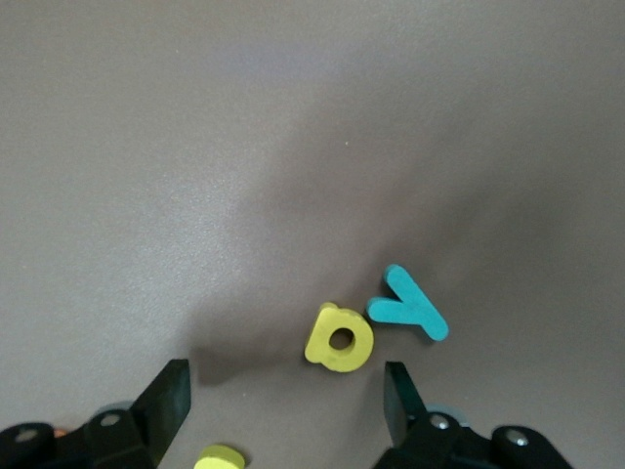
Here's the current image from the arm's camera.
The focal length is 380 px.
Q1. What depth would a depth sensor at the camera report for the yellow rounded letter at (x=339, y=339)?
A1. 6.3 inches

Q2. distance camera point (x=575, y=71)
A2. 5.9 inches

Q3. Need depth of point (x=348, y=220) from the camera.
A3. 6.1 inches

